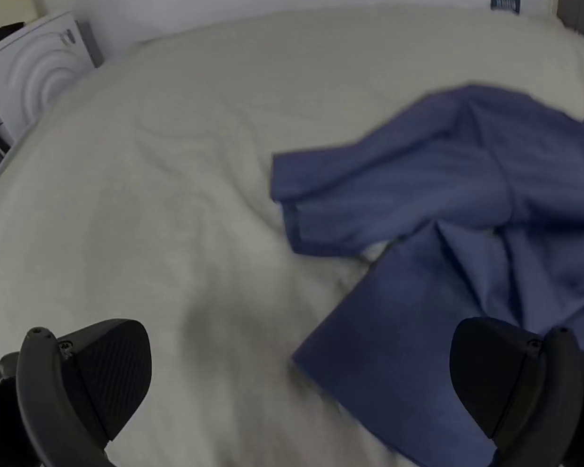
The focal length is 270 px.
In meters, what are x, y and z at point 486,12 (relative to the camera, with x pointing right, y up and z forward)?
(0.837, 0.903, 0.646)

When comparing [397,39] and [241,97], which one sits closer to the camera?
[241,97]

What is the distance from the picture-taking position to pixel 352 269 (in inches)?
7.90

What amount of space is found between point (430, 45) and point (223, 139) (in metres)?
0.479

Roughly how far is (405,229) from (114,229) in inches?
11.73

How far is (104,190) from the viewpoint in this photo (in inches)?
11.97

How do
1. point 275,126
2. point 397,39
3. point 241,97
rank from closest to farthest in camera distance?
point 275,126
point 241,97
point 397,39

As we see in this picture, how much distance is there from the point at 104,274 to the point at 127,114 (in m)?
0.342

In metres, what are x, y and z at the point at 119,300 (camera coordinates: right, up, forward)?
(-0.162, -0.069, 0.218)

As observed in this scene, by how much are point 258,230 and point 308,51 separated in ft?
1.358

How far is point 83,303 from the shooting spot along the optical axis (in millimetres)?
222

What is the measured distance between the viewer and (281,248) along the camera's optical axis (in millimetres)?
218

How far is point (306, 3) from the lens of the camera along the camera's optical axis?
76.8cm

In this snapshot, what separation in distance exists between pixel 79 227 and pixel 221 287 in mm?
233

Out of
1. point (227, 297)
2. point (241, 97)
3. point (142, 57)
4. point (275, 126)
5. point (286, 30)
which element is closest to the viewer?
point (227, 297)

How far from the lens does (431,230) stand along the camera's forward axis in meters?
0.187

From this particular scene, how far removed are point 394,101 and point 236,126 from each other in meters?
0.213

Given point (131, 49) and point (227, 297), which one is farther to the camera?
point (131, 49)

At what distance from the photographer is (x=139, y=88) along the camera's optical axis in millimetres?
479

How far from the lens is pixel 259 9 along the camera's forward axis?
795 millimetres

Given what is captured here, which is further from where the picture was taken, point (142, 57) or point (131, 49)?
point (131, 49)

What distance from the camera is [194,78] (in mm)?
446

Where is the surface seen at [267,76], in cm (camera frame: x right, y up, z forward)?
(-4.4, 26.1, 39.3)
